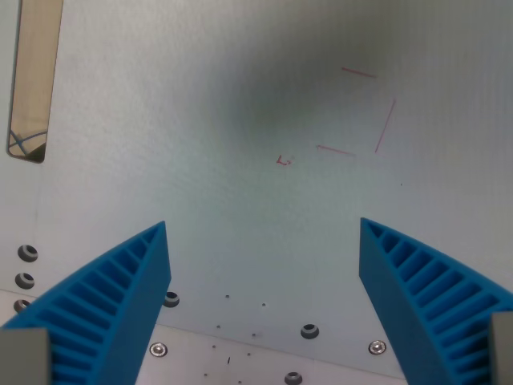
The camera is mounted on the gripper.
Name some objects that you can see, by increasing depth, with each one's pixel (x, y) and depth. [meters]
1. metal screw: [158, 350]; 0.489 m
2. metal screw: [377, 347]; 0.490 m

